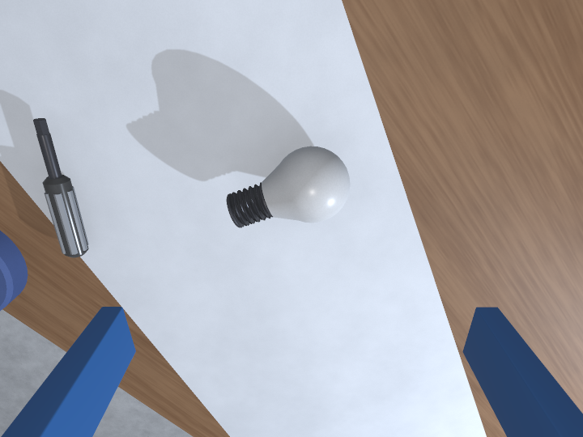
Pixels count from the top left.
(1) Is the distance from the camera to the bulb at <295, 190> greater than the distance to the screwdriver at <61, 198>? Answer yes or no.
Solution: no
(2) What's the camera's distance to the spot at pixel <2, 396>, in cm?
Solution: 146.1 cm
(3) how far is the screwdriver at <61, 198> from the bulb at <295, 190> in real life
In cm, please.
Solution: 17.0 cm
